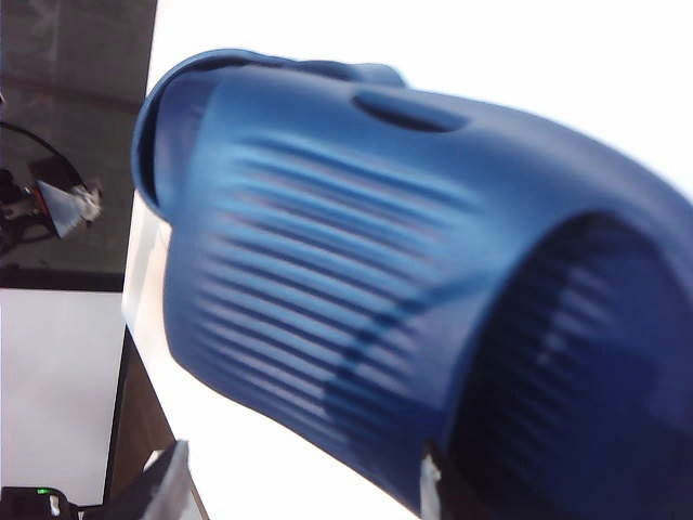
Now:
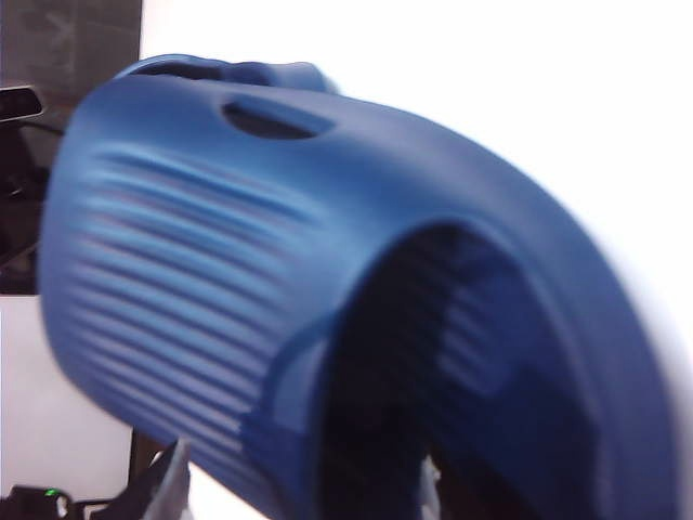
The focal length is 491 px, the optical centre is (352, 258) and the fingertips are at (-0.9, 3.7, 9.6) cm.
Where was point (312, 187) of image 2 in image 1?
[460, 176]
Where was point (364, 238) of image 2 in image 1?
[522, 224]
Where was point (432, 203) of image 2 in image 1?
[583, 194]
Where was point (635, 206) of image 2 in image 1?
out of view
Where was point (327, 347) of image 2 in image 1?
[478, 323]
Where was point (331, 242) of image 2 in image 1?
[489, 224]
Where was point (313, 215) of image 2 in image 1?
[469, 201]
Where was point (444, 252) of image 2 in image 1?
[568, 239]
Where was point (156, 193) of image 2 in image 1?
[303, 177]
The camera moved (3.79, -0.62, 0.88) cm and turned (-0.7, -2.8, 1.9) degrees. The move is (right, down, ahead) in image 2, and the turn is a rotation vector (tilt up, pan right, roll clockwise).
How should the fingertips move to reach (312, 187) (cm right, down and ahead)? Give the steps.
Same point in image 1: (460, 176)
Lens distortion: small
With the camera's turn undone = (460, 176) rotated by (0.7, 2.8, -1.9) degrees = (483, 165)
Shift in x = 483 - 312 = 171 px
Pixels from centre = 483 - 352 = 131 px
Depth = (focal length * move right - pixels from centre * move ahead) / shift = (491 * 3.79 - 131 * 0.88) / 171 = (1860.89 - 115.28) / 171 = 1745.61 / 171 = 10.2 cm
Right of the camera = (x - centre x) * depth / focal length = (312 - 352) * 10.2 / 491 = -0.8 cm
Down from the camera = (y - centre y) * depth / focal length = (187 - 258) * 10.2 / 491 = -1.5 cm
From the fingertips = (right, down, depth) - fingertips = (-0.8, -1.5, 10.2) - (-0.9, 3.7, 9.6) = (0.1, -5.2, 0.6) cm
Between the fingers? no
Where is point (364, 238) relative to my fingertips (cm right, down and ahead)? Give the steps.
Same point in image 1: (522, 224)
Lens distortion: small
With the camera's turn undone = (522, 224) rotated by (0.7, 2.8, -1.9) degrees = (548, 211)
Shift in x = 548 - 364 = 184 px
Pixels from centre = 548 - 352 = 196 px
Depth = (focal length * move right - pixels from centre * move ahead) / shift = (491 * 3.79 - 196 * 0.88) / 184 = (1860.89 - 172.48) / 184 = 1688.41 / 184 = 9.2 cm
Right of the camera = (x - centre x) * depth / focal length = (364 - 352) * 9.2 / 491 = 0.2 cm
Down from the camera = (y - centre y) * depth / focal length = (238 - 258) * 9.2 / 491 = -0.4 cm
From the fingertips = (right, down, depth) - fingertips = (0.2, -0.4, 9.2) - (-0.9, 3.7, 9.6) = (1.1, -4.1, -0.4) cm
Between the fingers? no
